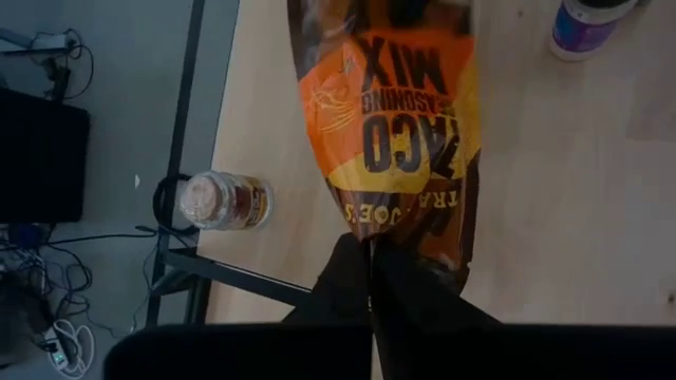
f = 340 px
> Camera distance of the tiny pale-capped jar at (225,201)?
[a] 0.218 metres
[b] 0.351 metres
a
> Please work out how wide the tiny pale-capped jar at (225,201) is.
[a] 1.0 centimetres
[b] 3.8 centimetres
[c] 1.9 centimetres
b
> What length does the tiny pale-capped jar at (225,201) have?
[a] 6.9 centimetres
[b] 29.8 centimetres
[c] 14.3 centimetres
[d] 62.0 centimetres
a
